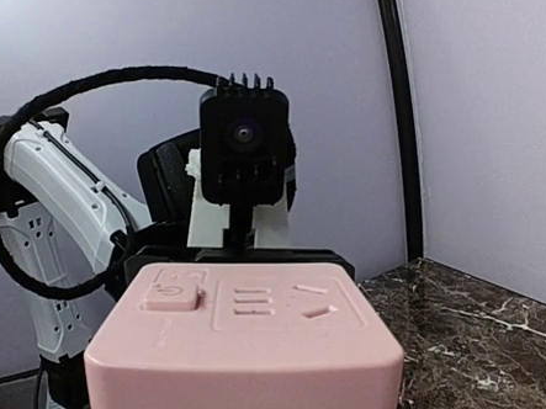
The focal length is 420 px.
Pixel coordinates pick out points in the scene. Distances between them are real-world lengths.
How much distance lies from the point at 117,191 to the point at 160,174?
0.11 meters

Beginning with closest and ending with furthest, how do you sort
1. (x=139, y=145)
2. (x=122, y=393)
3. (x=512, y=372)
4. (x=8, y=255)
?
(x=122, y=393), (x=8, y=255), (x=512, y=372), (x=139, y=145)

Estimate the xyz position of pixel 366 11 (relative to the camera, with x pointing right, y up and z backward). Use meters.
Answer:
(0.211, 0.423, -0.854)

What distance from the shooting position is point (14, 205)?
403 millimetres

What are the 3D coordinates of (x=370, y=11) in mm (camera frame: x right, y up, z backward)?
(221, 426, -859)

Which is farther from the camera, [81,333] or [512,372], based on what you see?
[512,372]

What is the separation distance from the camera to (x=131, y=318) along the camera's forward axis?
0.08 m

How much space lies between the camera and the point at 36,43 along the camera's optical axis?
0.59 m

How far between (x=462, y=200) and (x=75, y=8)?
83.7 centimetres

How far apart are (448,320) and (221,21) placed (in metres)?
0.67

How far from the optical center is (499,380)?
50.0 cm

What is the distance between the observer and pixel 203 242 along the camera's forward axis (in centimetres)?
21.5

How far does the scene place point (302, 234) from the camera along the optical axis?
87.0cm

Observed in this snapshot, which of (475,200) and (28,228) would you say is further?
(475,200)

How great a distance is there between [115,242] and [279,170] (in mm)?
182

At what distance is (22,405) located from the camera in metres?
0.56

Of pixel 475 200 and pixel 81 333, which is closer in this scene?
pixel 81 333

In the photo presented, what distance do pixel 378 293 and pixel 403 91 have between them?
1.466ft

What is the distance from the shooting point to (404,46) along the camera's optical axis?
881 mm

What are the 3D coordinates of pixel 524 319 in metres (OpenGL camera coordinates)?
(0.432, -0.195, -0.620)

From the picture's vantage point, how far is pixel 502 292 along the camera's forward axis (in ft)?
2.37

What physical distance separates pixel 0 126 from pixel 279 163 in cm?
31.9

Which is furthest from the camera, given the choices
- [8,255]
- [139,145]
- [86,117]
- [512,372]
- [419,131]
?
[419,131]
